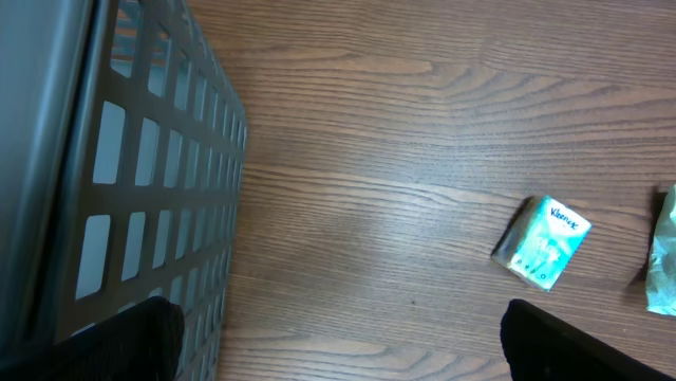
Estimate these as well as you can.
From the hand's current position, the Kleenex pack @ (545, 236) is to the right.
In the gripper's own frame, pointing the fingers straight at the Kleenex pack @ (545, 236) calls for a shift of 19 cm right and 10 cm down.
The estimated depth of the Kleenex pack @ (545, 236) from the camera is 31 cm.
